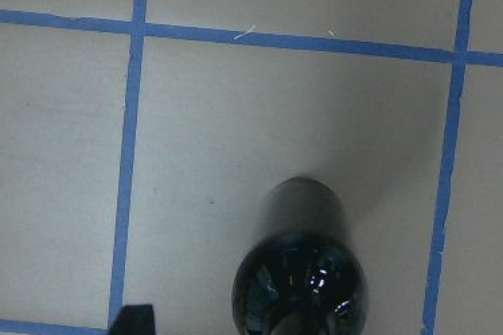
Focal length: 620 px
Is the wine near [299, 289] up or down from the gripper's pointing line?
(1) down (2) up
1
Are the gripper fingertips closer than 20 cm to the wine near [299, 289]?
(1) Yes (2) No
1
